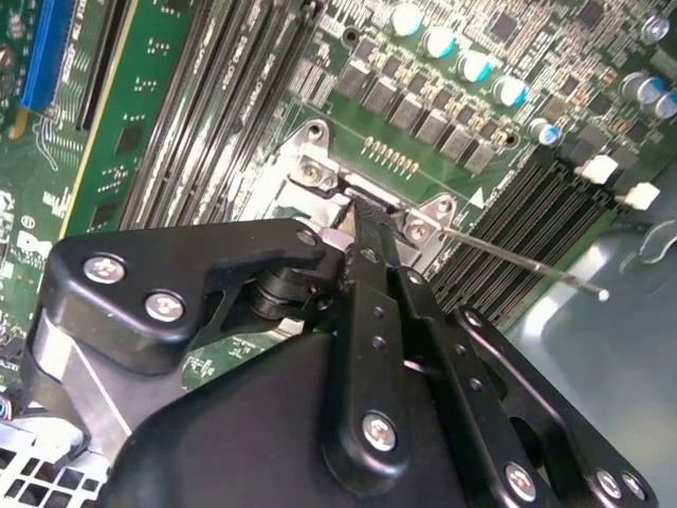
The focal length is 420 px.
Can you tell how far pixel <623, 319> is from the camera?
Approx. 14.8 cm.
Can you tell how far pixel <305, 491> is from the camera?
Approx. 5.5 cm.
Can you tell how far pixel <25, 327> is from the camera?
Approx. 19.1 cm.
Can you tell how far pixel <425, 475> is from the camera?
Approx. 6.6 cm.
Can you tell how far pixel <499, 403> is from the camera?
Approx. 8.3 cm.
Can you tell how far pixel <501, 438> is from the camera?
Approx. 7.2 cm.
